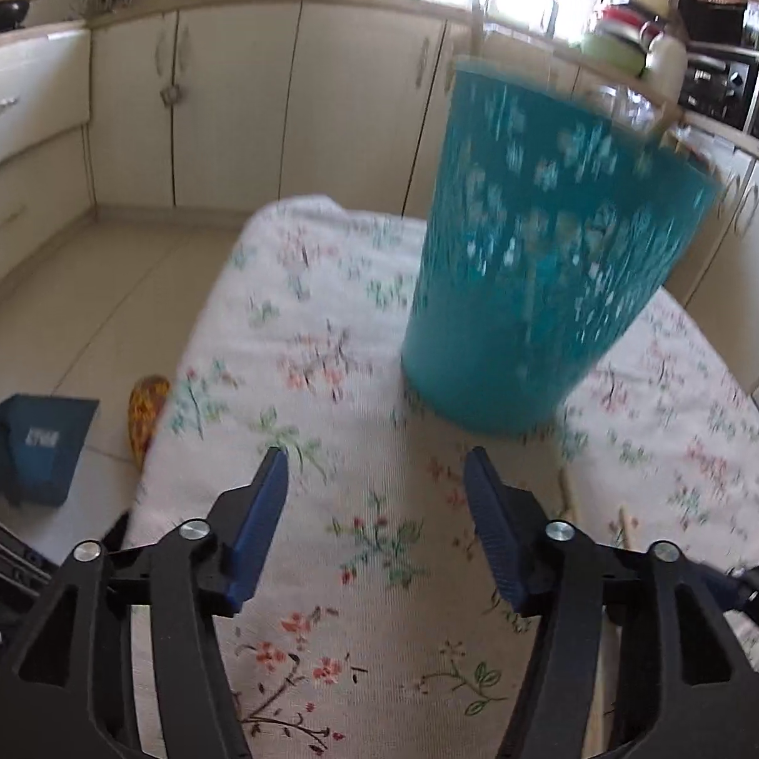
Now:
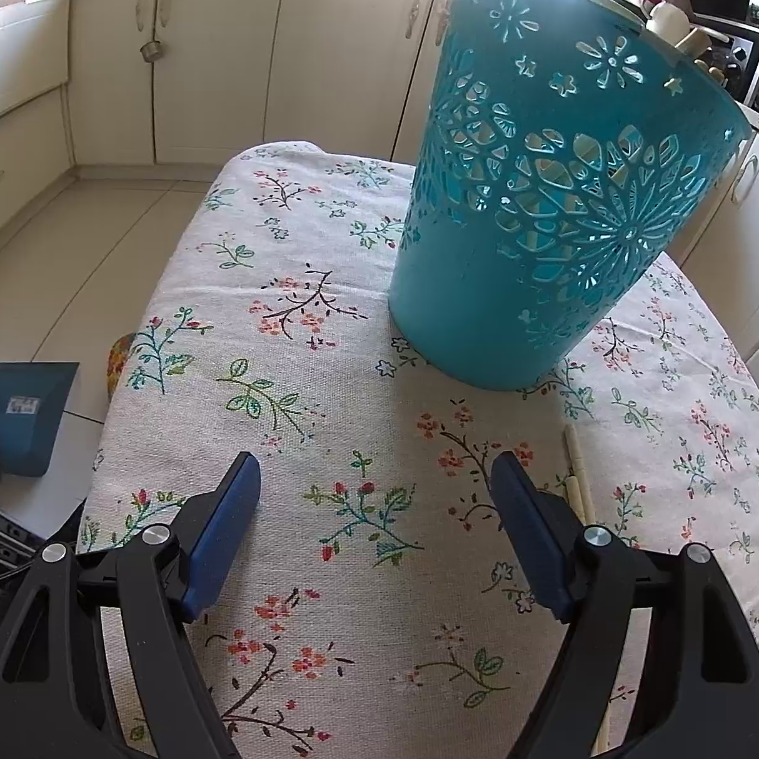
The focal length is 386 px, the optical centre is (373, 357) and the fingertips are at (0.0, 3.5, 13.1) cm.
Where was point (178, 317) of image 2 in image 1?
[212, 369]
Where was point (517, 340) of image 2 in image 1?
[515, 391]
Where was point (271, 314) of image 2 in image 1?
[296, 369]
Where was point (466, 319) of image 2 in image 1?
[469, 375]
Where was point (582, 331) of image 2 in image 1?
[575, 380]
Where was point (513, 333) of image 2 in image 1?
[511, 385]
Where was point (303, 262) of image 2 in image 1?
[324, 320]
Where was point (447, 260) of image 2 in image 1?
[453, 324]
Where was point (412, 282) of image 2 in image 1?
[421, 342]
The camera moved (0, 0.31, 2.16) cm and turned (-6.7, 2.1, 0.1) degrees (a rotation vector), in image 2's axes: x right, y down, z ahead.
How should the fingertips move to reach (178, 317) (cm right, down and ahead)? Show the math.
Match in image 1: (212, 369)
Lens distortion: too large to triangulate
Depth by eye ≈ 15.9 cm
Right of the camera ≈ -8.9 cm
Down from the camera ≈ -1.8 cm
From the fingertips = (right, down, depth) − fingertips = (-8.9, -1.8, 15.9) − (0.0, 3.5, 13.1) = (-8.9, -5.3, 2.8) cm
Between the fingers? no
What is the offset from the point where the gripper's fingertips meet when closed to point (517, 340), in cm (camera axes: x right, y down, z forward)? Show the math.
Match in image 1: (515, 391)
Lens distortion: small
Corrected for the turn = (515, 391) rotated by (6.7, -2.1, -0.1) degrees = (499, 345)
Disparity in x = 499 − 517 = -18 px
Pixels from centre = 499 − 373 = 126 px
Depth = (focal length × move right − pixels from centre × move ahead) ÷ disparity = (386 × 0 − 126 × 2.16) ÷ (-18) = (0 − 272.16) ÷ (-18) = -272.16 ÷ (-18) = 15.1 cm
Right of the camera ≈ 5.9 cm
Down from the camera ≈ -0.7 cm
From the fingertips = (right, down, depth) − fingertips = (5.9, -0.7, 15.1) − (0.0, 3.5, 13.1) = (5.9, -4.2, 2.0) cm
Between the fingers? no
